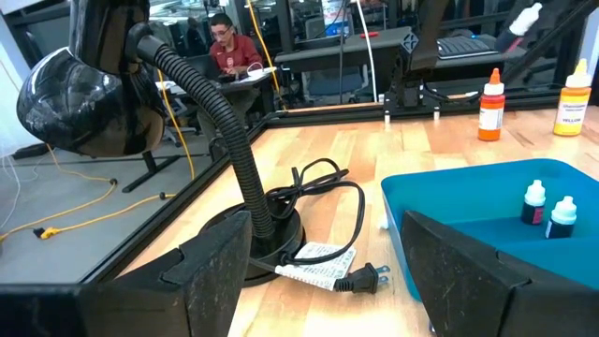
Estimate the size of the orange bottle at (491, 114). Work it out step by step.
Actual size ≈ 12.2 cm
Edge pixels: (488, 141), (497, 68)
Size in pixels = √((497 - 488)² + (141 - 68)²) = 74 px
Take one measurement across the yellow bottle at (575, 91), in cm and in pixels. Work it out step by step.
Actual size ≈ 11.8 cm
Edge pixels: (566, 134), (583, 59)
Size in pixels = √((583 - 566)² + (134 - 59)²) = 77 px
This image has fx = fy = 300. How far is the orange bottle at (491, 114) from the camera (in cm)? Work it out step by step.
Distance = focal length × actual size / size in pixels = 300 × 12.2 / 74 = 49.5 cm
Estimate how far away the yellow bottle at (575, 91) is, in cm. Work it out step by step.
Distance = focal length × actual size / size in pixels = 300 × 11.8 / 77 = 46.0 cm
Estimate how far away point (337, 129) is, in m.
0.714
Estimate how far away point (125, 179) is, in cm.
313.4
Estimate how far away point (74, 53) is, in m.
0.262
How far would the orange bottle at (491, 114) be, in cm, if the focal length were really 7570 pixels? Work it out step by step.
Distance = focal length × actual size / size in pixels = 7570 × 12.2 / 74 = 1248.0 cm
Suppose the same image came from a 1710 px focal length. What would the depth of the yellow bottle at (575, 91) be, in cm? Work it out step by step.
Distance = focal length × actual size / size in pixels = 1710 × 11.8 / 77 = 262.1 cm
